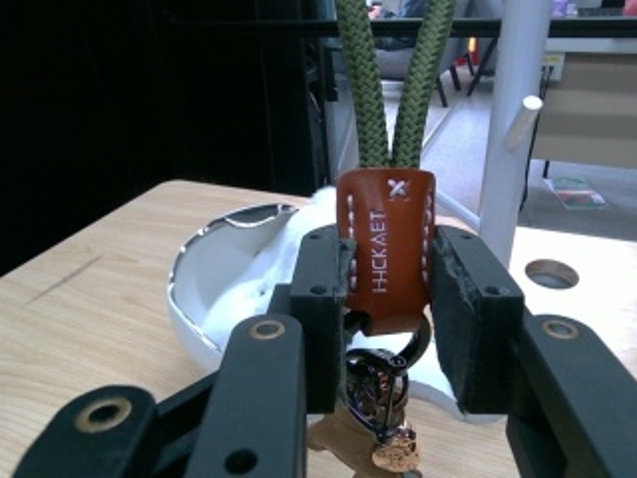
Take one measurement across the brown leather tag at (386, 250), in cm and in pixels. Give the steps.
True span ~ 3.6 cm
Edges: (386, 168), (386, 333)
Apparent span = 333 - 168 = 165 px
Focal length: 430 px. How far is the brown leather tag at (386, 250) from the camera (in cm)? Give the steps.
Depth = focal length * true span / apparent span = 430 * 3.6 / 165 = 9.4 cm
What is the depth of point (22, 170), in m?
1.066
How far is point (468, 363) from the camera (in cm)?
7.7
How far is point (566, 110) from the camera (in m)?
1.312
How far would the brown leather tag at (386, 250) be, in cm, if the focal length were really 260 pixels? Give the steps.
Depth = focal length * true span / apparent span = 260 * 3.6 / 165 = 5.7 cm
